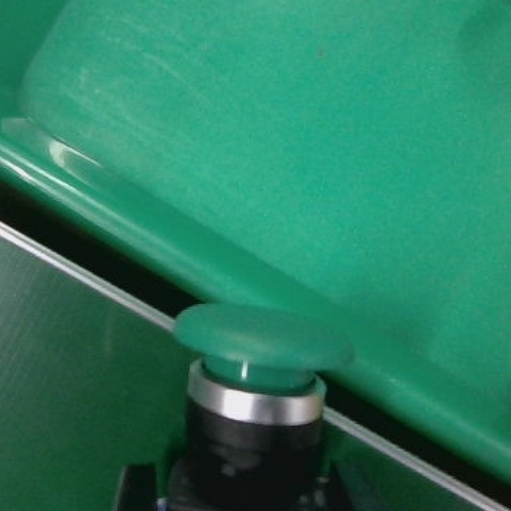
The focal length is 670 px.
[INFO] the green button at x=265, y=351 lateral offset: Right 0.003 m.
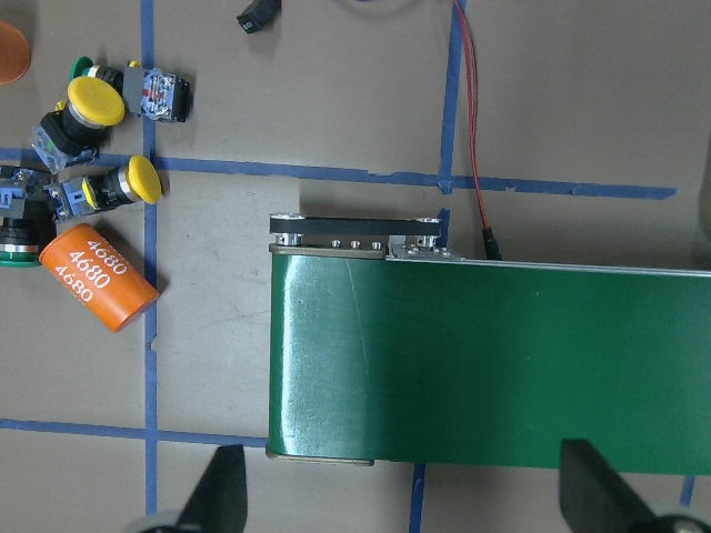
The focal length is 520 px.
[INFO] the yellow button at x=94, y=99 lateral offset: Left 0.199 m.
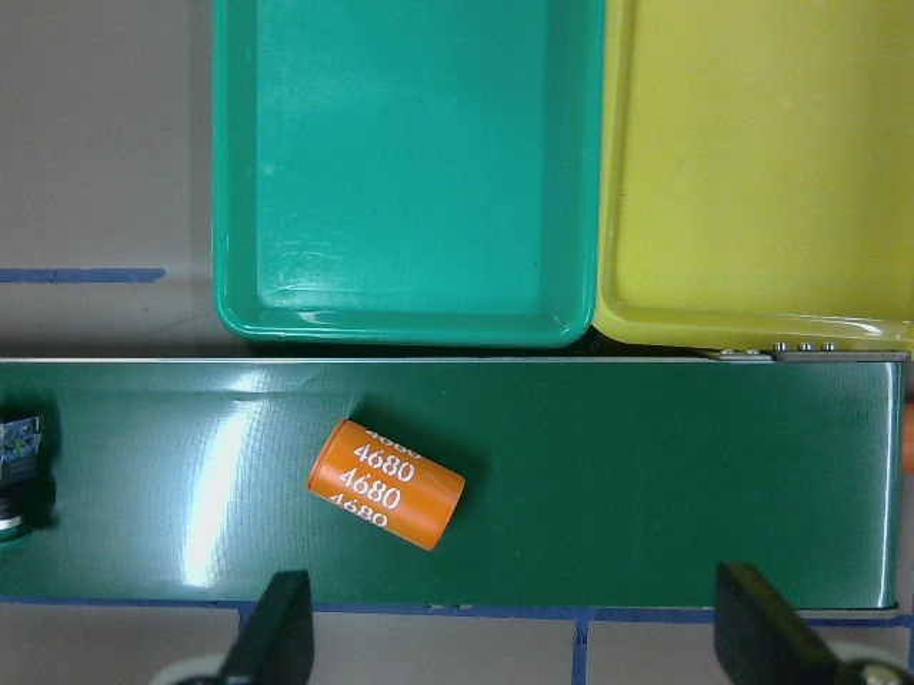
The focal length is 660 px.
[INFO] the printed orange cylinder at x=373, y=477 lateral offset: Left 0.062 m.
